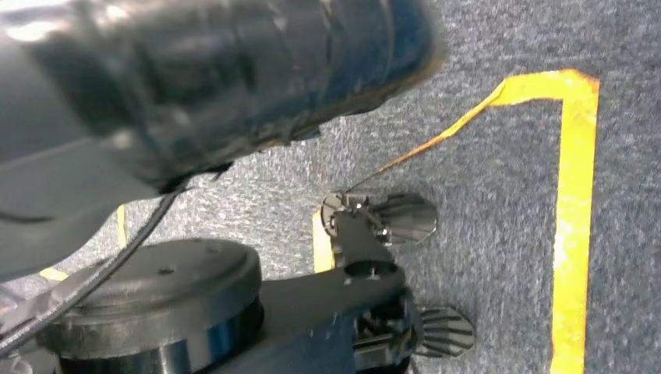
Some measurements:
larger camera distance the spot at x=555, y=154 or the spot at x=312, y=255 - the spot at x=312, y=255
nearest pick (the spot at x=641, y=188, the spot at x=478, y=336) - the spot at x=641, y=188
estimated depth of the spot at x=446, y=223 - 35.0 centimetres
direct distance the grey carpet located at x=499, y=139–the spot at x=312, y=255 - 26.1 centimetres
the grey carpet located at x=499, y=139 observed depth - 31.7 centimetres
